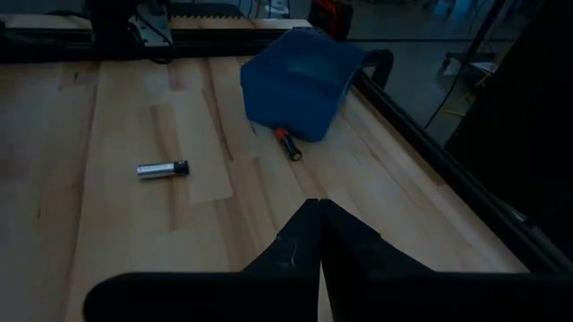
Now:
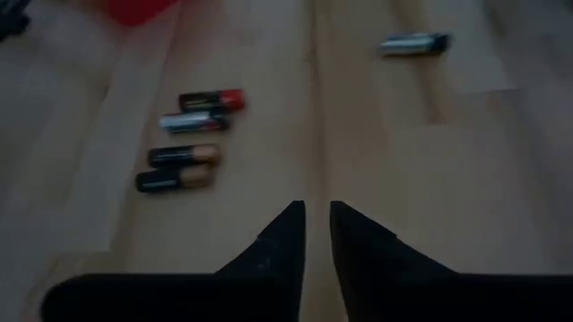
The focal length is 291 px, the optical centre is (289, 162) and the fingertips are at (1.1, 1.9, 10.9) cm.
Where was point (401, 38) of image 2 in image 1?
[154, 165]
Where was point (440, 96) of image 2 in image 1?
[181, 206]
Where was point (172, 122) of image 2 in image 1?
out of view
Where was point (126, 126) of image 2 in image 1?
out of view
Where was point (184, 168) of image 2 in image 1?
out of view
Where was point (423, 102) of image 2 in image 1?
[167, 213]
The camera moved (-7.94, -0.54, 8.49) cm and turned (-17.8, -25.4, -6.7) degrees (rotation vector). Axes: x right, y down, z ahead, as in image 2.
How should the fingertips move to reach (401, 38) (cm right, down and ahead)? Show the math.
Same point in image 1: (154, 165)
Lens distortion: small
Corrected for the turn = (154, 165) rotated by (17.8, 25.4, 6.7) degrees = (295, 67)
Disparity in x = 295 − 401 = -106 px
Pixels from centre = 295 − 289 = 6 px
Depth = (focal length × move right − pixels from centre × move ahead) / disparity = (291 × (-7.94) − 6 × 8.49) / (-106) = (-2310.54 − 50.94) / (-106) = -2361.48 / (-106) = 22.3 cm
Right of the camera = (x − centre x) × depth / focal length = (401 − 289) × 22.3 / 291 = 8.6 cm
Down from the camera = (y − centre y) × depth / focal length = (38 − 162) × 22.3 / 291 = -9.5 cm
Offset = (right, down, depth) − fingertips = (8.6, -9.5, 22.3) − (1.1, 1.9, 10.9) = (7.5, -11.4, 11.4) cm
Is that point where the fingertips would close? no
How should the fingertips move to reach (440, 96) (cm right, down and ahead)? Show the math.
Same point in image 1: (181, 206)
Lens distortion: small
Corrected for the turn = (181, 206) rotated by (17.8, 25.4, 6.7) degrees = (316, 109)
Disparity in x = 316 − 440 = -124 px
Pixels from centre = 316 − 289 = 27 px
Depth = (focal length × move right − pixels from centre × move ahead) / disparity = (291 × (-7.94) − 27 × 8.49) / (-124) = (-2310.54 − 229.23) / (-124) = -2539.77 / (-124) = 20.5 cm
Right of the camera = (x − centre x) × depth / focal length = (440 − 289) × 20.5 / 291 = 10.6 cm
Down from the camera = (y − centre y) × depth / focal length = (96 − 162) × 20.5 / 291 = -4.6 cm
Offset = (right, down, depth) − fingertips = (10.6, -4.6, 20.5) − (1.1, 1.9, 10.9) = (9.5, -6.5, 9.6) cm
Is that point where the fingertips would close? no
